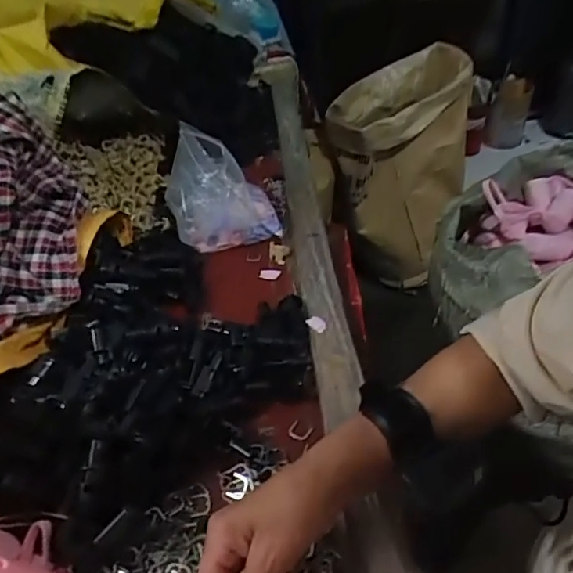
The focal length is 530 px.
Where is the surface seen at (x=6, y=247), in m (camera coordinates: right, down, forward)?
(-0.313, -0.043, 0.597)

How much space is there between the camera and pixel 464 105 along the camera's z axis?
122.5 cm

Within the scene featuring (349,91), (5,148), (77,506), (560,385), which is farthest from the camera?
(349,91)

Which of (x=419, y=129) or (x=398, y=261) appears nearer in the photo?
(x=419, y=129)

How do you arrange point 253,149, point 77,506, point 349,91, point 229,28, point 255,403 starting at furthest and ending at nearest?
point 349,91, point 229,28, point 253,149, point 255,403, point 77,506

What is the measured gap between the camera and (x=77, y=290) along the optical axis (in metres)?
0.597

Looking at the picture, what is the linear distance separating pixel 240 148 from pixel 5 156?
37.1 cm

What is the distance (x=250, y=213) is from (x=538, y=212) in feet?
1.190

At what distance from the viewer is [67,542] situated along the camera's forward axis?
38.6 cm

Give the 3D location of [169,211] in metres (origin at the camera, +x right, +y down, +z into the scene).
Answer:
(-0.160, -0.102, 0.730)

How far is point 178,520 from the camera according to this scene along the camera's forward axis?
43.1 cm

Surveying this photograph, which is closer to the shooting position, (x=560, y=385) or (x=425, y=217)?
(x=560, y=385)

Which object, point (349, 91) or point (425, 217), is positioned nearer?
point (349, 91)

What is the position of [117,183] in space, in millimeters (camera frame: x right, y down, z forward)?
(-261, -159, 824)

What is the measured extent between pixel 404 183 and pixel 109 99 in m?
0.753

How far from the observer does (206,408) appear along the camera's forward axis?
0.492 meters

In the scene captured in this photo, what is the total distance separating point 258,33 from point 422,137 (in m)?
0.423

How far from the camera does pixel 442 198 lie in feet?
4.587

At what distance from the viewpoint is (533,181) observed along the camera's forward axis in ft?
2.292

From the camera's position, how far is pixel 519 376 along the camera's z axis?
1.204ft

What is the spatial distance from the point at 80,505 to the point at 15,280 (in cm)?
30.1

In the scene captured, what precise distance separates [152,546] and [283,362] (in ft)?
0.641

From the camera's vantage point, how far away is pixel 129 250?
2.117 feet
